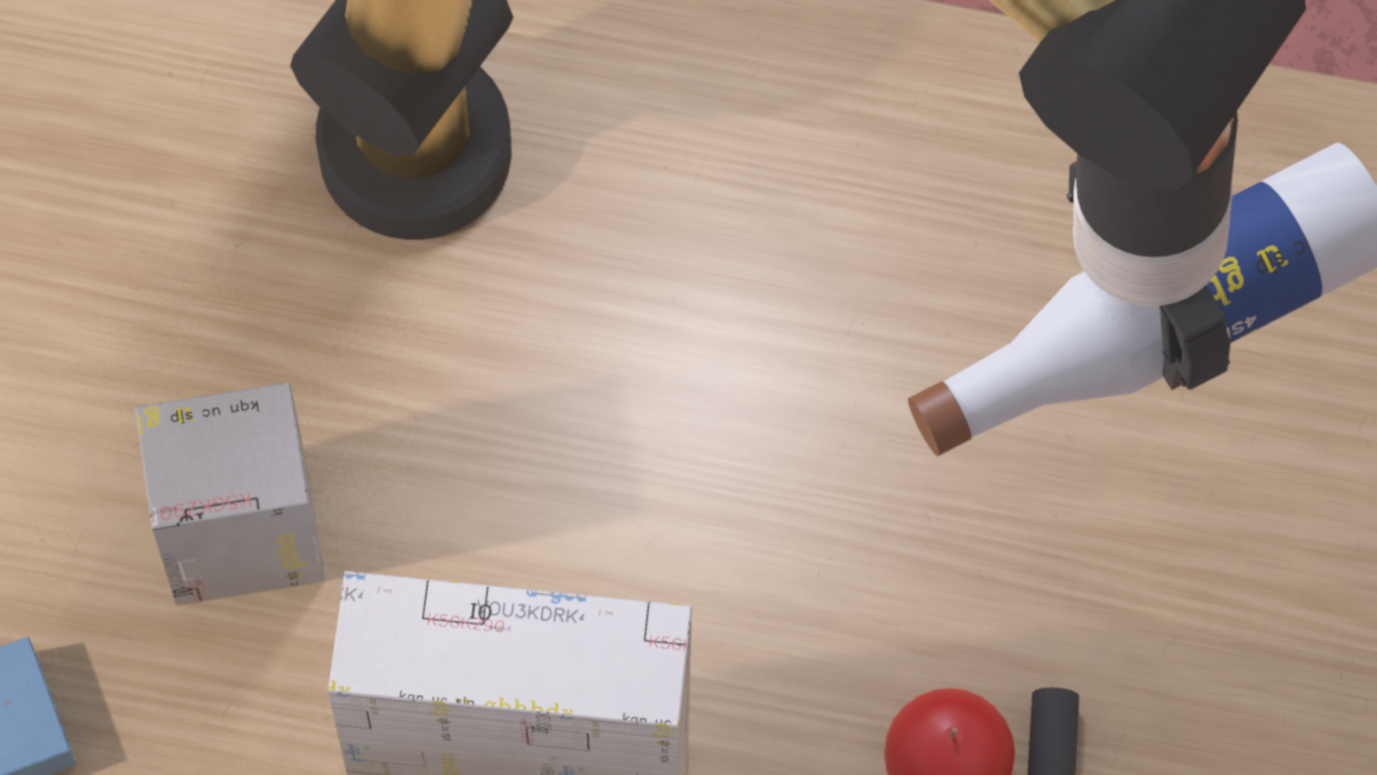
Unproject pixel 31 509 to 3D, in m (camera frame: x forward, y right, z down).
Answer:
(2.349, -0.350, 0.065)

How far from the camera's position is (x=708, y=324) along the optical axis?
239.1 cm

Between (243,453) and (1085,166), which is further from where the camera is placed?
(243,453)

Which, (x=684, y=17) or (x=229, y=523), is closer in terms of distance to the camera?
(x=229, y=523)

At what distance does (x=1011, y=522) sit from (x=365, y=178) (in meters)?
0.394

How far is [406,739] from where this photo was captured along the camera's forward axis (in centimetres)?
214.0

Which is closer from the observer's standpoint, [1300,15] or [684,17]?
[1300,15]

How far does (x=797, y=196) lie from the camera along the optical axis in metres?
2.420

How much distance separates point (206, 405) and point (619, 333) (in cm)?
25.7

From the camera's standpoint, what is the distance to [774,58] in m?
2.450

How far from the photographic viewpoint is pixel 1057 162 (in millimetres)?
2428

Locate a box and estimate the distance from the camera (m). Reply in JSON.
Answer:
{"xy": [508, 681], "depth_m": 2.083}

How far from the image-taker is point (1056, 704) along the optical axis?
7.503 ft

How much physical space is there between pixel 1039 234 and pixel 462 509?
1.152 ft

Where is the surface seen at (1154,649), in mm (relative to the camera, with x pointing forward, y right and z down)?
(2325, 245, 138)

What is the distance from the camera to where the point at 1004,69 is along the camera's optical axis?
8.034 ft

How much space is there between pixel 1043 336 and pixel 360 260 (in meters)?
0.530

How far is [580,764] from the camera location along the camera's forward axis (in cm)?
215.0
